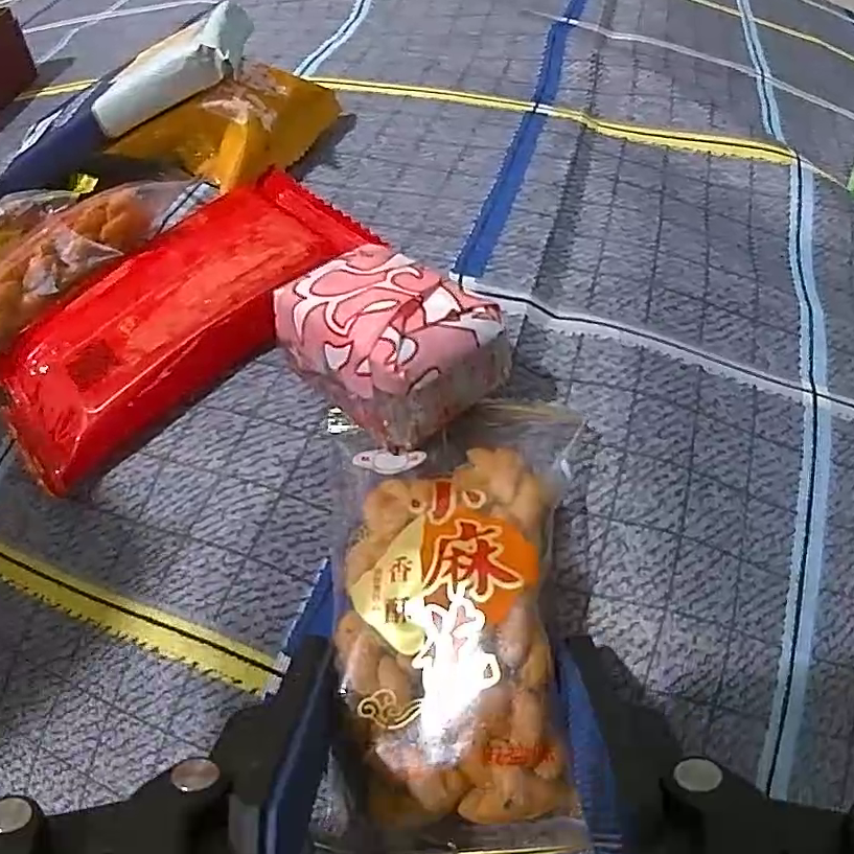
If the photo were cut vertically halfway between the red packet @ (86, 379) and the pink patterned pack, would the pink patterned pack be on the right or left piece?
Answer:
right
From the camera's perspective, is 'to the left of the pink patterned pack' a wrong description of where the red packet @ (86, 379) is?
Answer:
no
